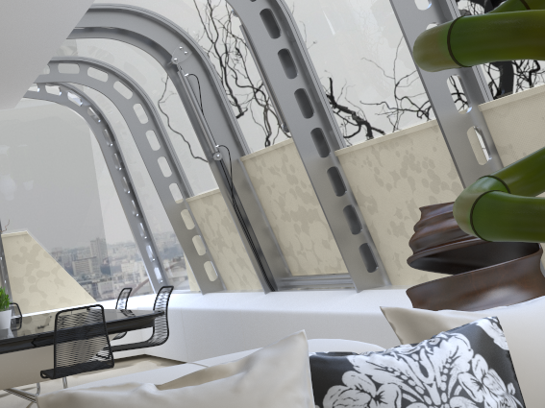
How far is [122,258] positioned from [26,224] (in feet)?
4.05

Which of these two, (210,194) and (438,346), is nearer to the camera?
(438,346)

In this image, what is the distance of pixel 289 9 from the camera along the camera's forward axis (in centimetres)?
592

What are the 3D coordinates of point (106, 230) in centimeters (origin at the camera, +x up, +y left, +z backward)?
(-33, 204, -1039)

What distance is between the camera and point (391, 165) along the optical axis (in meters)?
5.54

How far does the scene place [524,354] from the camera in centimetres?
210

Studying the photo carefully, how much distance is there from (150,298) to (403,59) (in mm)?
5953

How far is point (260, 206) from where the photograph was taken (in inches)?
291

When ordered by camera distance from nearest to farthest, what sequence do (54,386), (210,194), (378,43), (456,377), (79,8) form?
(456,377) → (378,43) → (79,8) → (210,194) → (54,386)

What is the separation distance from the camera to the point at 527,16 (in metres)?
0.34

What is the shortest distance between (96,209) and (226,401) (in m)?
8.87

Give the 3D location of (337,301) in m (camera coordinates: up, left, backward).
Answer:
(-0.70, -0.46, -6.06)

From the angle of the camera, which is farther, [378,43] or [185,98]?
[185,98]

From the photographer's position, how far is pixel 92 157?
10166mm

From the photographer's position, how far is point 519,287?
356 cm

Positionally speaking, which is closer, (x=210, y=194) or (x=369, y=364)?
(x=369, y=364)

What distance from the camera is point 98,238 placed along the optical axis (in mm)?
10383

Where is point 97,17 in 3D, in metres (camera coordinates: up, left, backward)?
(1.51, 1.42, -6.94)

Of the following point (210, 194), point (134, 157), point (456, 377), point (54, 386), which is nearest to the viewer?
point (456, 377)

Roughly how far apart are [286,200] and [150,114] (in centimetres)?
245

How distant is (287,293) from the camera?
708 centimetres

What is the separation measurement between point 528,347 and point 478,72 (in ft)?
9.15

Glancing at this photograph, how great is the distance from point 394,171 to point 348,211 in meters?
0.73
